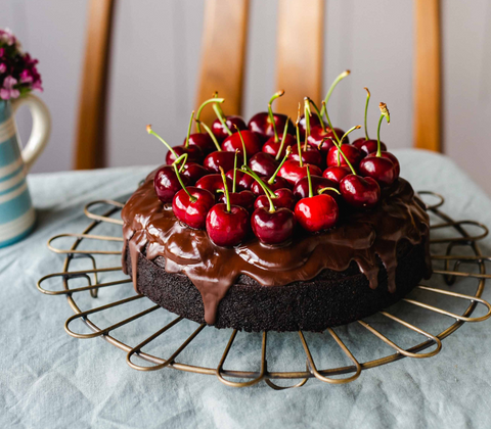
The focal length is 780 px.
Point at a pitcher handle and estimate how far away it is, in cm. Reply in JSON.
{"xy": [37, 128], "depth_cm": 63.1}
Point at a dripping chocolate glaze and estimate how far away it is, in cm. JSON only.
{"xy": [269, 260], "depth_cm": 43.7}
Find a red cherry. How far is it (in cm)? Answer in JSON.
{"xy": [317, 212], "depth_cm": 44.2}
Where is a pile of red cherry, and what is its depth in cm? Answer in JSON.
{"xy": [272, 173], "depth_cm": 49.4}
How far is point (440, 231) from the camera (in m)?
0.589
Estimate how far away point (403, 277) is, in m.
0.474
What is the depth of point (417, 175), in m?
0.697
